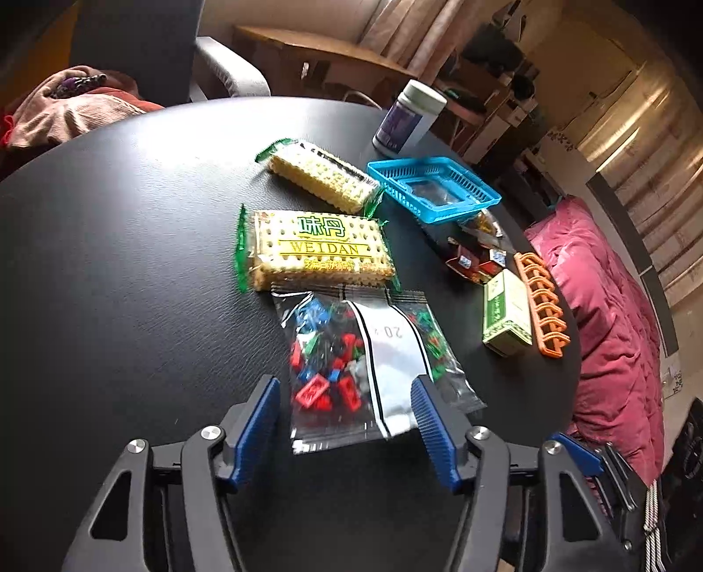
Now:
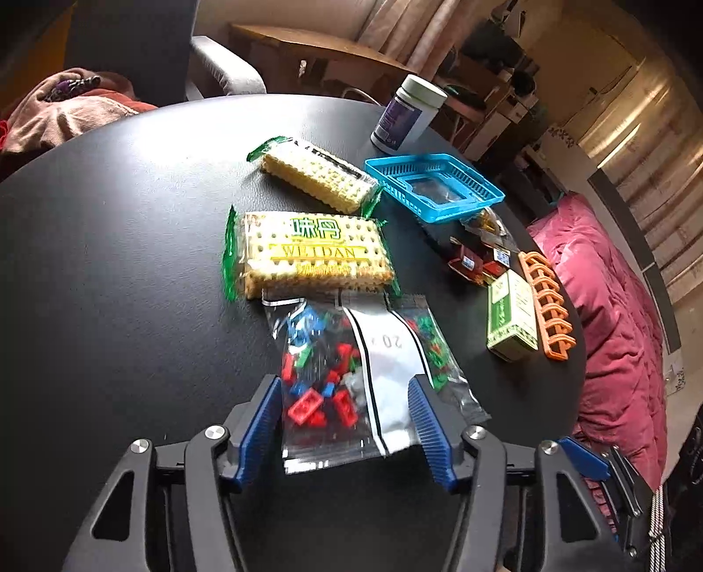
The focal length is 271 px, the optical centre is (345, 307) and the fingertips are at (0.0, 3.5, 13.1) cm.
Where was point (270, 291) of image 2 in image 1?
[279, 283]
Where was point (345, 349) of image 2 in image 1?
[349, 338]
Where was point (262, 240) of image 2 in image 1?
[271, 237]
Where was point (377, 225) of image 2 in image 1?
[379, 224]
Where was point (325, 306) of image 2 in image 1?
[331, 299]
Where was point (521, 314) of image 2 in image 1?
[516, 311]
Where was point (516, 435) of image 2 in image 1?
[513, 429]
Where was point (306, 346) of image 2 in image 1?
[313, 335]
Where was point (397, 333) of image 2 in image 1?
[398, 324]
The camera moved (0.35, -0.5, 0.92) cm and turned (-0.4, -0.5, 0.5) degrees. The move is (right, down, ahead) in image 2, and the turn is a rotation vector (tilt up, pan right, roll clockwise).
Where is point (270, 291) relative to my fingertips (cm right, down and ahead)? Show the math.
In image 1: (279, 283)
Lens distortion: too large to triangulate
Depth ≈ 13.9 cm
Right of the camera = (x - centre x) × depth / focal length = (270 - 345) × 13.9 / 271 = -3.8 cm
Down from the camera = (y - centre y) × depth / focal length = (291 - 307) × 13.9 / 271 = -0.8 cm
From the fingertips = (right, down, depth) - fingertips = (-3.8, -0.8, 13.9) - (0.0, 3.5, 13.1) = (-3.8, -4.3, 0.8) cm
Between the fingers? no
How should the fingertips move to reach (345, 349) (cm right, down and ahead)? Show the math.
In image 1: (349, 338)
Lens distortion: small
Corrected for the turn = (349, 338) rotated by (0.4, 0.5, -0.5) degrees = (352, 336)
Disparity in y = 336 - 349 = -13 px
Pixels from centre = 336 - 307 = 29 px
Depth = (focal length × move down - pixels from centre × move ahead) / disparity = (271 × (-0.5) - 29 × 0.92) / (-13) = (-135.5 - 26.68) / (-13) = -162.18 / (-13) = 12.5 cm
Right of the camera = (x - centre x) × depth / focal length = (345 - 345) × 12.5 / 271 = 0.0 cm
Down from the camera = (y - centre y) × depth / focal length = (349 - 307) × 12.5 / 271 = 1.9 cm
From the fingertips = (right, down, depth) - fingertips = (0.0, 1.9, 12.5) - (0.0, 3.5, 13.1) = (0.0, -1.6, -0.6) cm
Between the fingers? maybe
